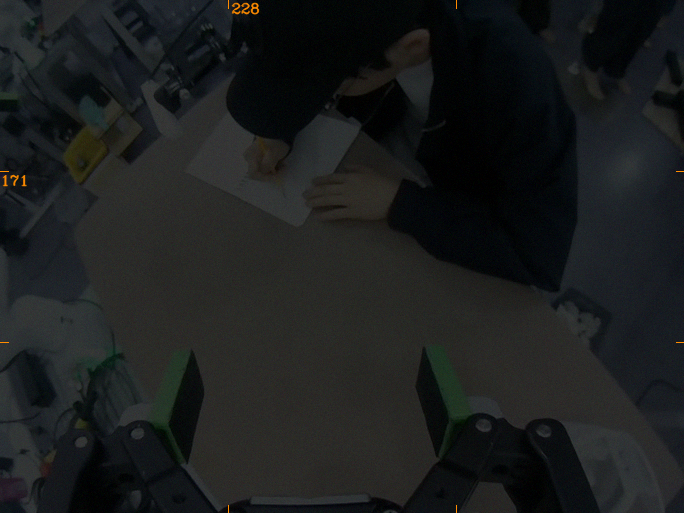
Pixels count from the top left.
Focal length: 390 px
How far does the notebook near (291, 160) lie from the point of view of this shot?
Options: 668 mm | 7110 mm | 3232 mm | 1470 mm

668 mm

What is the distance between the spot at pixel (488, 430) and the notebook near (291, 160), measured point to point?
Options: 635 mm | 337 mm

635 mm

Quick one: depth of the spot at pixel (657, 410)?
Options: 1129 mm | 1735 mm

1129 mm

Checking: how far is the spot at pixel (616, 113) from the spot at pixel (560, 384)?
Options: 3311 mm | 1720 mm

1720 mm

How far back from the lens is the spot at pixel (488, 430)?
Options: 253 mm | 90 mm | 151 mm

90 mm

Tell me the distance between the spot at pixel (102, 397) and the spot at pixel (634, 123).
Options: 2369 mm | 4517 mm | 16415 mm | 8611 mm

2369 mm

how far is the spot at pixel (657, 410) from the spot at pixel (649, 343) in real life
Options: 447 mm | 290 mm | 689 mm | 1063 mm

290 mm

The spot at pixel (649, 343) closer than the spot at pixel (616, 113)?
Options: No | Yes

Yes

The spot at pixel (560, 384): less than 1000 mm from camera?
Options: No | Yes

Yes

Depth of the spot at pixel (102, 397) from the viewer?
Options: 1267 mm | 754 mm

754 mm

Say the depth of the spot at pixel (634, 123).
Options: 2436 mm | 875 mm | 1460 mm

1460 mm

